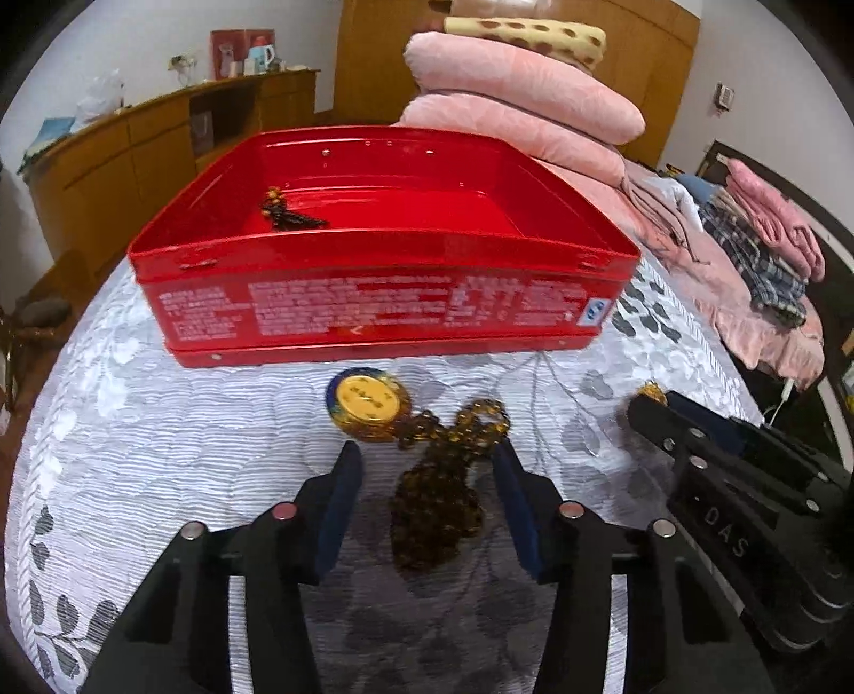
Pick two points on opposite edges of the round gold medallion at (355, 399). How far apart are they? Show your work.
True size ≈ 3.6 cm
Endpoints: (326, 390), (406, 417)
Apparent size = √((406 - 326)² + (417 - 390)²) = 84 px
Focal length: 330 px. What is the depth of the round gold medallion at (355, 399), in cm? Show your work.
Distance from the camera = focal length × true size / apparent size = 330 × 3.6 / 84 = 14.1 cm
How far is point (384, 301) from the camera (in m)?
0.130
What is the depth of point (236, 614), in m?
0.074
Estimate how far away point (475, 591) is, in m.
0.096
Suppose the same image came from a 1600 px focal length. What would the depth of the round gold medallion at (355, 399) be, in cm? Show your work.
Distance from the camera = focal length × true size / apparent size = 1600 × 3.6 / 84 = 68.6 cm
